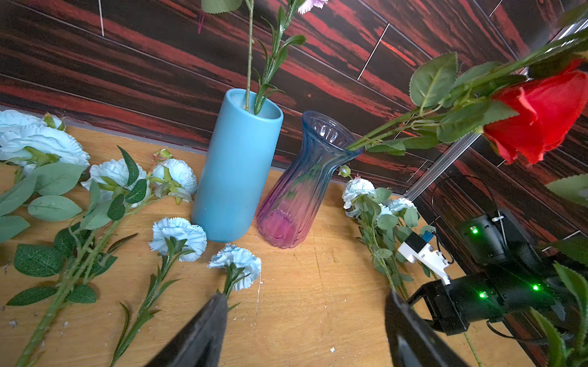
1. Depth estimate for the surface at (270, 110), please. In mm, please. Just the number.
272
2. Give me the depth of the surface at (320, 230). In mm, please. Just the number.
464
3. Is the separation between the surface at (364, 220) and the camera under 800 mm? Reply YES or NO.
YES
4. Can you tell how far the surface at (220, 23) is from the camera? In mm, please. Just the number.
342
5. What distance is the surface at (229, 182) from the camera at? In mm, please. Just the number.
270
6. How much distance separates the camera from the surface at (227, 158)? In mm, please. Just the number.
253
